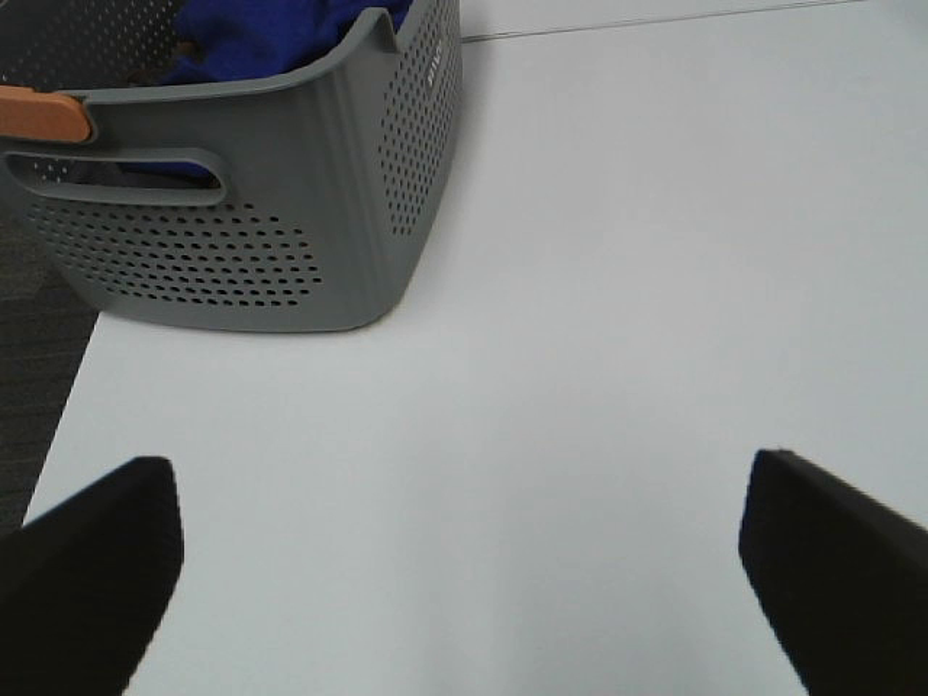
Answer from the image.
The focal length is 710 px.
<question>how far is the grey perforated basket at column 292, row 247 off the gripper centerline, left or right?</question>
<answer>Should be 9.0 cm left.</answer>
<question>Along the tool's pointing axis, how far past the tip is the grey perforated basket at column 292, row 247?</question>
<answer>28.7 cm more.</answer>
